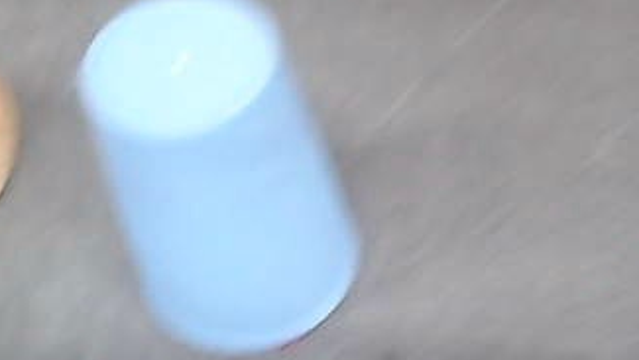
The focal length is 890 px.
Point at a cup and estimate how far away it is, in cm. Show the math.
Position in the image: (229, 197)
Edge pixels: (115, 206), (318, 133)
Size in the image = sqrt((318 - 115)^2 + (206 - 133)^2) = 216 px
Real size ≈ 6.9 cm
Distance = focal length * real size / size in the image = 890 * 6.9 / 216 = 28.4 cm
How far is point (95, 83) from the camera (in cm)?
25.3
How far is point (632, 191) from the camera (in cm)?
34.1
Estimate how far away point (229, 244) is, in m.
0.278
